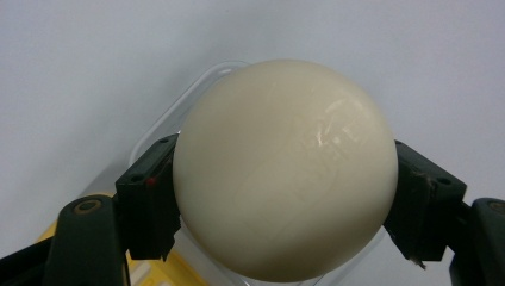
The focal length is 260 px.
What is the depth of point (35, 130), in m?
0.168
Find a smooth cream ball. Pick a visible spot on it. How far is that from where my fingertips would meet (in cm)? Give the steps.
Where the fingertips would meet: pixel (274, 160), depth ~ 11.4 cm
Smooth cream ball: pixel (286, 162), depth ~ 6.9 cm
Ahead = object depth - fingertip depth = 6.9 - 11.4 = -4.5 cm
Right of the fingertips ~ -0.1 cm
Down from the fingertips ~ -0.2 cm
Straight-line distance = sqrt(ahead**2 + right**2 + down**2) = sqrt((-4.5)**2 + (-0.1)**2 + (-0.2)**2) = 4.5 cm
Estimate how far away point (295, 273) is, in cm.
7.3
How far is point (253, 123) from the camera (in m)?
0.071
